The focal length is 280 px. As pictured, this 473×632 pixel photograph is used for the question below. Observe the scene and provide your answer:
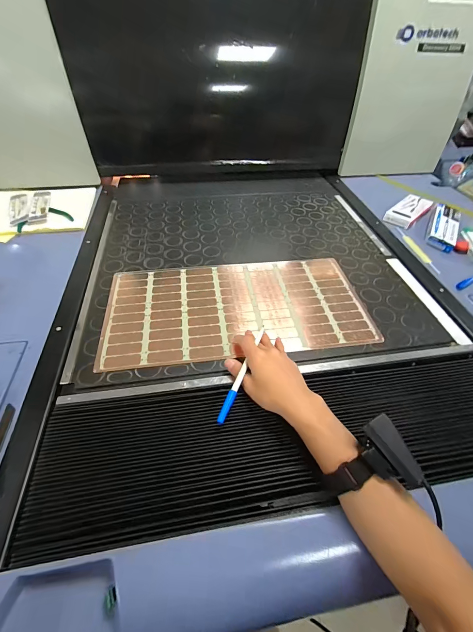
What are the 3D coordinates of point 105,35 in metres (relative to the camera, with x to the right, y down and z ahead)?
(-0.535, -1.147, 1.163)

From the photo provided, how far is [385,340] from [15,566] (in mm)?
586

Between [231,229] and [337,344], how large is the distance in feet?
1.399

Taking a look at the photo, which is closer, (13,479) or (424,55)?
(13,479)

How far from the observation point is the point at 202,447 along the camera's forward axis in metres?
0.396

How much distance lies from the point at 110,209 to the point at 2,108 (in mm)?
599

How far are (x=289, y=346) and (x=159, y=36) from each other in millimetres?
1527

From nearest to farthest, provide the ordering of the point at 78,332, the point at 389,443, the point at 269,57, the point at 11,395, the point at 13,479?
the point at 389,443 → the point at 13,479 → the point at 11,395 → the point at 78,332 → the point at 269,57

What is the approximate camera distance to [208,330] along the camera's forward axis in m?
0.517

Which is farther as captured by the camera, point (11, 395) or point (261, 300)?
point (261, 300)

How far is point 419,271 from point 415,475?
0.521m

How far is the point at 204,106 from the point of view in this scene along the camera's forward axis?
165.4 cm

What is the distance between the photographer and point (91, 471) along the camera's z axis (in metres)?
0.364

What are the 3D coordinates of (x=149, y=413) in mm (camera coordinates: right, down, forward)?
(-126, 141, 412)

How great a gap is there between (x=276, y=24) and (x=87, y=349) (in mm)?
1751

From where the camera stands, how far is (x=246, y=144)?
174.4 cm

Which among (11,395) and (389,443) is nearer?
(389,443)

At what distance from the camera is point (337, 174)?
101.6 centimetres

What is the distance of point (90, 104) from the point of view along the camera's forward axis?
4.168ft

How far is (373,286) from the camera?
2.012 ft

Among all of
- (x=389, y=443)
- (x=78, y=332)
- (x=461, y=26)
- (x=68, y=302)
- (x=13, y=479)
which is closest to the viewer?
(x=389, y=443)

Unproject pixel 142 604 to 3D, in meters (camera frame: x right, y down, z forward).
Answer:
(-0.103, 0.316, 0.311)

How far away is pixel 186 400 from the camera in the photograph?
1.406 feet
